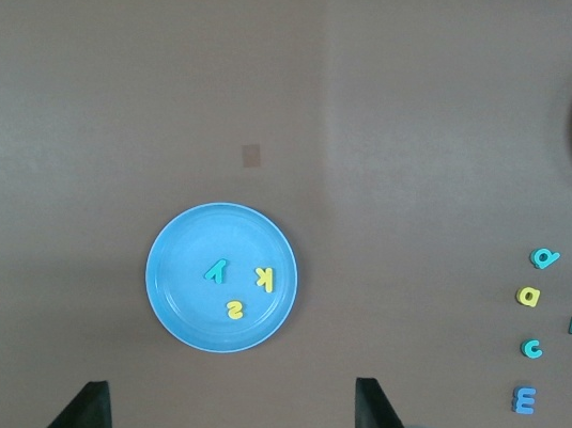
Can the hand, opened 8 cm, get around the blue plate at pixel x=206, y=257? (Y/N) N
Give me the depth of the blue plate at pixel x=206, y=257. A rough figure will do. 56 cm
